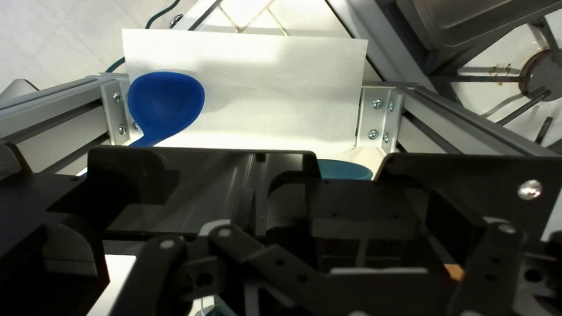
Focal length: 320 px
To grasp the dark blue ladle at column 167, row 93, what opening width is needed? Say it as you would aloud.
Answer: Eight centimetres
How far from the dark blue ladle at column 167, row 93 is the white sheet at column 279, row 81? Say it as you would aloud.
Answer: Thirteen centimetres
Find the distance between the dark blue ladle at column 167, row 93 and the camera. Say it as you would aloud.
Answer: Thirty-eight centimetres
